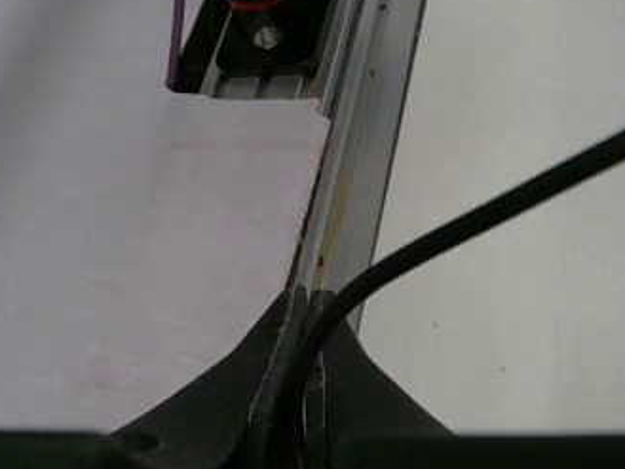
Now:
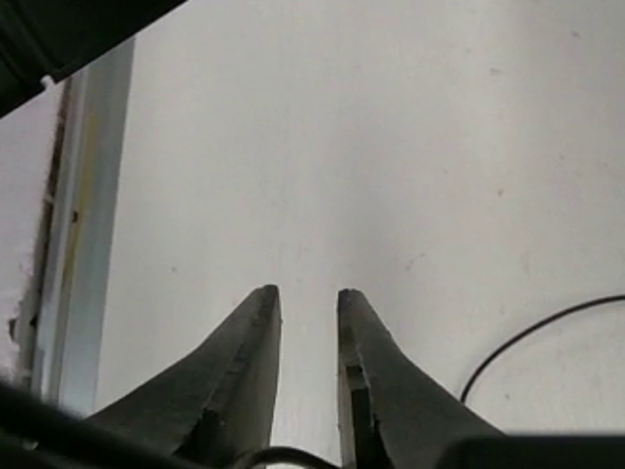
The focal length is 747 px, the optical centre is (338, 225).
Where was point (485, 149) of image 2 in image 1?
out of view
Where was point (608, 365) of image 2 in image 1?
out of view
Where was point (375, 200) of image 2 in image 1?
out of view
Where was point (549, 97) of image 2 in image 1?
out of view
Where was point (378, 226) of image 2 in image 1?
out of view
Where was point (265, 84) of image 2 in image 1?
[544, 152]
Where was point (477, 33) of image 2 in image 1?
out of view
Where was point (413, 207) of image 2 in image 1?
out of view
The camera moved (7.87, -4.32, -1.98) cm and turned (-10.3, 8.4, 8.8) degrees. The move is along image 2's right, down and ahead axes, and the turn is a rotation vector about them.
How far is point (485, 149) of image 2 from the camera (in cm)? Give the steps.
In image 1: out of view, so can't triangulate
Depth ≈ 36.8 cm
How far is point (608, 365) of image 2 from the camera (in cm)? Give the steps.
In image 1: out of view, so can't triangulate
Depth ≈ 32.2 cm
